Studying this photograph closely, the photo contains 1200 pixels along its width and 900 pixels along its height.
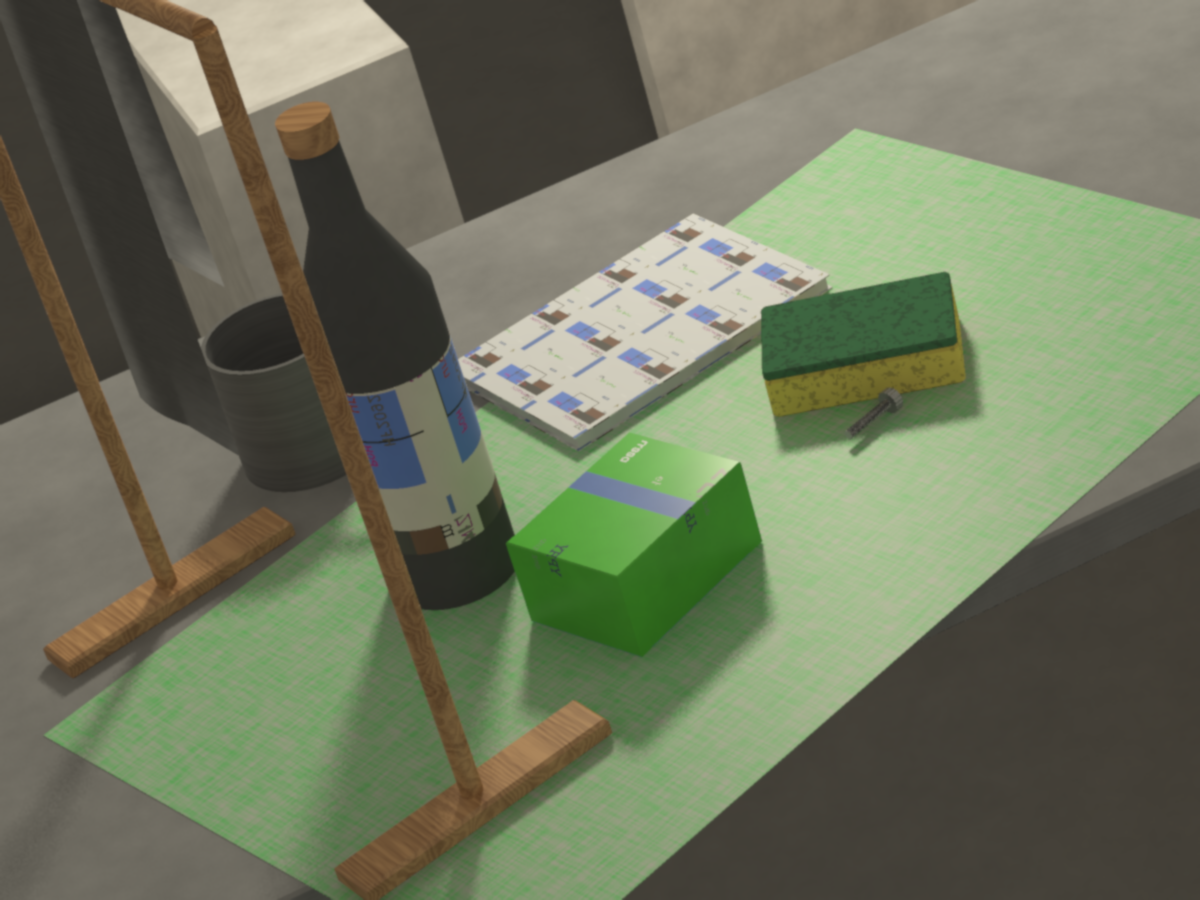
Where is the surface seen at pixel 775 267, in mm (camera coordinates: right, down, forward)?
(109, -113, 2043)

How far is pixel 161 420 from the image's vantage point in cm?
209.6

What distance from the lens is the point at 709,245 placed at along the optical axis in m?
2.08

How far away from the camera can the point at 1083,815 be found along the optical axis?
2968 millimetres

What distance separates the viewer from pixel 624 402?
196.0 cm

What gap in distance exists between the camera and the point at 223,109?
1.46m

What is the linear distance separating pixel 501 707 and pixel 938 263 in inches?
17.49

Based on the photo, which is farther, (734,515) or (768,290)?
(768,290)

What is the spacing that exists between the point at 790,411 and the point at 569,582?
0.715 feet

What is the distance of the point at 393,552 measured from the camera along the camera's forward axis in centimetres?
160.1

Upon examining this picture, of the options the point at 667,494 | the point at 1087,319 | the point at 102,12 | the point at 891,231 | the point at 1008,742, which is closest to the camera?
the point at 102,12

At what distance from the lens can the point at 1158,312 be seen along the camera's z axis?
191.7 cm

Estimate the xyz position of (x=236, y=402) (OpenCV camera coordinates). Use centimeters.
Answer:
(-21.7, -2.8, 196.1)

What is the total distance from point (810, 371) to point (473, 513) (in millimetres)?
223

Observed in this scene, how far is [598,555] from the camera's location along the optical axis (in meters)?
1.76

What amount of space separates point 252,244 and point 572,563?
1.36 metres

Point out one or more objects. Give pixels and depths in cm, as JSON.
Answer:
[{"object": "bottle", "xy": [398, 377], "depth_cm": 176.4}, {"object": "box", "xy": [635, 543], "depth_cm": 175.8}]

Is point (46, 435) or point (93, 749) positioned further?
point (46, 435)
